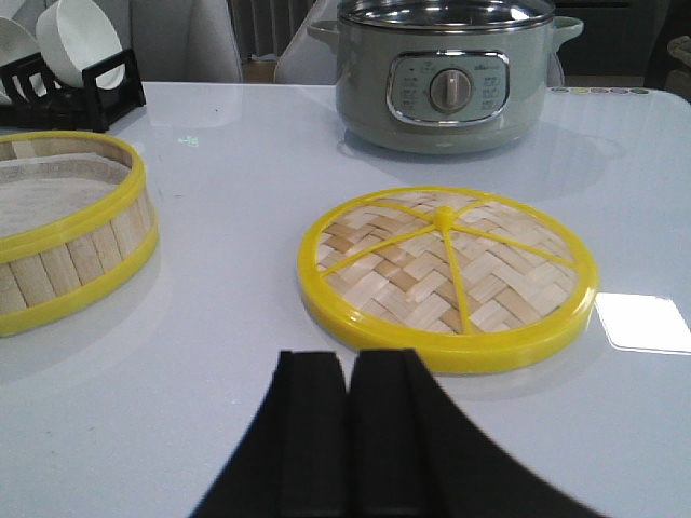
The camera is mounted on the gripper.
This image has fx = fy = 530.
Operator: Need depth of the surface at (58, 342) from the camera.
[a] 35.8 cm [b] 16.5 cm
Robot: [a] 35.8 cm
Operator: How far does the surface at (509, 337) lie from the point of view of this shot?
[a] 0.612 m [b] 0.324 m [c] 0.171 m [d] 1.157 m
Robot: [b] 0.324 m
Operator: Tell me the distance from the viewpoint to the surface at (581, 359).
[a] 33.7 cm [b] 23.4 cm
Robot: [a] 33.7 cm
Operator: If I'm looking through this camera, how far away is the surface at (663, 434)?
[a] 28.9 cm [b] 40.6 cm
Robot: [a] 28.9 cm
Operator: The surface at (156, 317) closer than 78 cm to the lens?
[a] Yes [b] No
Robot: [a] Yes
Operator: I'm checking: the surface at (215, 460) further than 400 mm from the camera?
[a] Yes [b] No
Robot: [b] No
